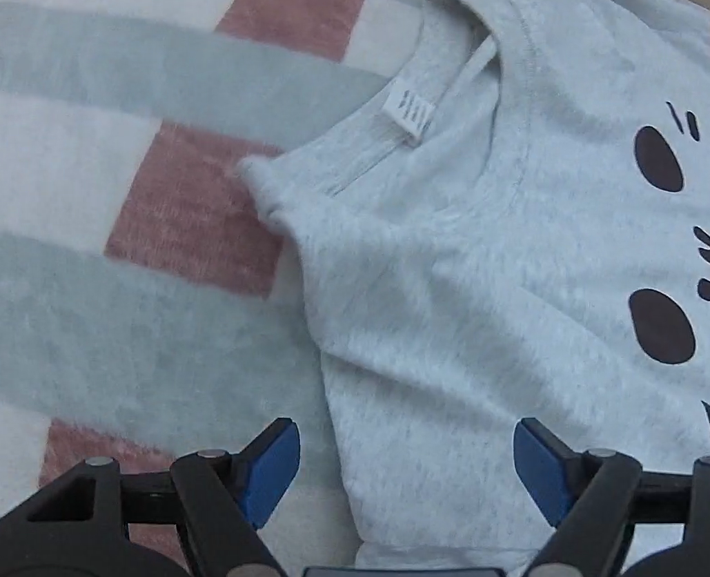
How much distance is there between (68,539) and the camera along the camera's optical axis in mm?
63

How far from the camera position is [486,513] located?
0.169 metres

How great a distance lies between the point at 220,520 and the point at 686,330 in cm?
24.7

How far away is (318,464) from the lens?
17.5 centimetres

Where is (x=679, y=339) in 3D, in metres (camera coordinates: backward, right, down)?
(-0.223, 0.163, 0.024)

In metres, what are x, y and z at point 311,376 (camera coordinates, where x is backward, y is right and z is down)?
(-0.186, -0.016, 0.032)

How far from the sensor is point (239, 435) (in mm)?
172

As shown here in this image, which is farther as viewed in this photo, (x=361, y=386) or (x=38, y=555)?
(x=361, y=386)

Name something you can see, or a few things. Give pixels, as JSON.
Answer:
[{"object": "light grey T-shirt", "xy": [533, 267]}]

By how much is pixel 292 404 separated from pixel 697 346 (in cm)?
20.6

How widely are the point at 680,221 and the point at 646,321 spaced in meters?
0.082

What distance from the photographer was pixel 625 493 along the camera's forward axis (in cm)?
7.8

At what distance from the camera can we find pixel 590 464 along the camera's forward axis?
0.097 metres

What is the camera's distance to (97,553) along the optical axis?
61 millimetres

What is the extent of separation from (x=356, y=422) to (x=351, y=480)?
2.0 centimetres

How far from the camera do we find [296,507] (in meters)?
0.168
